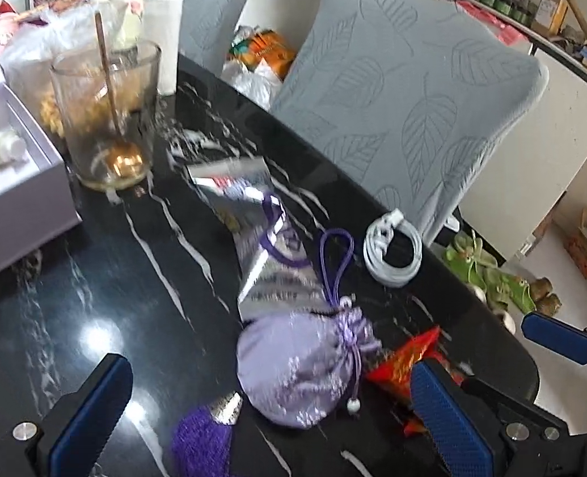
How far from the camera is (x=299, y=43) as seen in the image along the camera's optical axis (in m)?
2.11

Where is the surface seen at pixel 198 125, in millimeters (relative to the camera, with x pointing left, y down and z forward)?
(101, -124, 357)

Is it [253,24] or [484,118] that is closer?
[484,118]

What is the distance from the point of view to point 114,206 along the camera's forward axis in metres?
0.25

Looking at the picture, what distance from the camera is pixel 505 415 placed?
106mm

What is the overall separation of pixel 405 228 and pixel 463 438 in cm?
24.1

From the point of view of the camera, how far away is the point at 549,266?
1.64m

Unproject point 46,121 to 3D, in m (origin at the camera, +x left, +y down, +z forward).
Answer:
(0.249, -0.124, 0.276)

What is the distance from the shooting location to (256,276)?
0.20 m

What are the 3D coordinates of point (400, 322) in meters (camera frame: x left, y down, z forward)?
(-0.078, 0.060, 0.238)

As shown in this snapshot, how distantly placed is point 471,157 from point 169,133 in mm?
408

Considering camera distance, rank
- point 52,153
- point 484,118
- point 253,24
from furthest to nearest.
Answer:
point 253,24 > point 484,118 > point 52,153

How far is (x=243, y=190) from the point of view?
0.22 m

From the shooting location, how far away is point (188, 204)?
0.27 metres

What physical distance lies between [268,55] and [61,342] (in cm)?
204.3

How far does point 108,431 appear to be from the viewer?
81 mm

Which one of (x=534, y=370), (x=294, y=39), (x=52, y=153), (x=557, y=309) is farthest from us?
(x=294, y=39)

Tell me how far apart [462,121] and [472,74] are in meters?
0.08

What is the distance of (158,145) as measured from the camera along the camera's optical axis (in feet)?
1.05

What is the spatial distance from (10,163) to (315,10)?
2307 mm

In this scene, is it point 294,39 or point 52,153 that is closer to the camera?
point 52,153

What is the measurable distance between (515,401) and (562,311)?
1.90 metres

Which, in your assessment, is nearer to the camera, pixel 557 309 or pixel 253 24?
pixel 557 309
